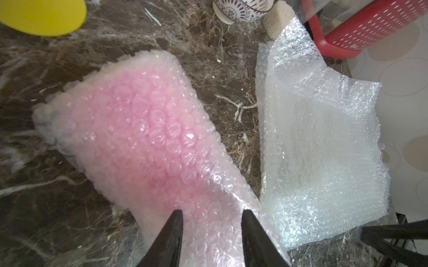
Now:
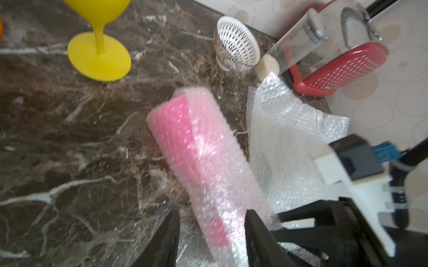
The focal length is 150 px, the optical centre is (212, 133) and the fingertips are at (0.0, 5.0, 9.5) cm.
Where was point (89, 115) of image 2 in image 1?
[23, 89]
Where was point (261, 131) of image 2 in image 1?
[274, 105]
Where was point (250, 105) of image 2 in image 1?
[260, 69]
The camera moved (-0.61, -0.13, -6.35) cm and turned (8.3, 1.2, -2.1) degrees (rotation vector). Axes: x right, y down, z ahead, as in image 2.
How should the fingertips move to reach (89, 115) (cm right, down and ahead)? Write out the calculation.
Match in image 1: (23, 89)
Lens distortion: small
Without the rotation = (23, 89) rotated by (-8.3, -1.2, 2.1) degrees = (23, 104)
Disparity in x = 23 − 89 = -66 px
Pixels from centre = 23 − 212 = -189 px
Depth = (focal length × move right − pixels from centre × move ahead) ÷ disparity = (150 × (-0.61) − (-189) × (-6.35)) ÷ (-66) = (-91.5 − 1200.15) ÷ (-66) = -1291.65 ÷ (-66) = 19.6 cm
Right of the camera ≈ -16.0 cm
Down from the camera ≈ -2.2 cm
From the fingertips = (right, down, depth) − fingertips = (-16.0, -2.2, 19.6) − (0.0, 5.0, 9.5) = (-16.0, -7.2, 10.1) cm
Between the fingers? no
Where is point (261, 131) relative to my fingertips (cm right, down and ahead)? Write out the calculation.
Match in image 1: (274, 105)
Lens distortion: small
Without the rotation = (274, 105) rotated by (-8.3, -1.2, 2.1) degrees = (270, 129)
Disparity in x = 270 − 261 = 9 px, too small to triangulate
Depth ≈ 32.3 cm
Right of the camera ≈ 10.7 cm
Down from the camera ≈ -0.3 cm
From the fingertips = (right, down, depth) − fingertips = (10.7, -0.3, 32.3) − (0.0, 5.0, 9.5) = (10.7, -5.3, 22.8) cm
Between the fingers? no
